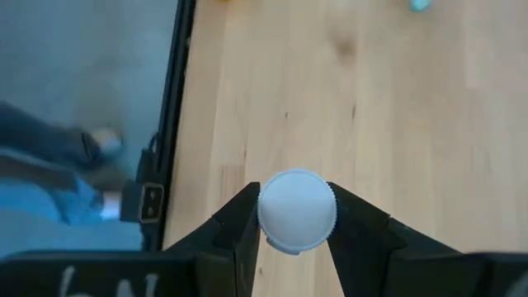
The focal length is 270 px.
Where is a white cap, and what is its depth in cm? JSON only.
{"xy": [298, 206], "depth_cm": 8.8}
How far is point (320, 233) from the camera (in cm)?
8.6
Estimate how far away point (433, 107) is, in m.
0.343
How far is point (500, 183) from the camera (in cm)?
32.1
